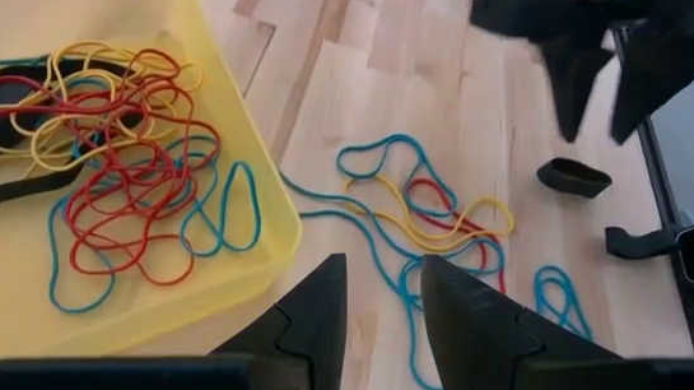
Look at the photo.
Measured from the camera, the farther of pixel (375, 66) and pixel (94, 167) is pixel (375, 66).
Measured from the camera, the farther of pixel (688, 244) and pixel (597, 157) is pixel (597, 157).
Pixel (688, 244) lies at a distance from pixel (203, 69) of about 38.6 centimeters.
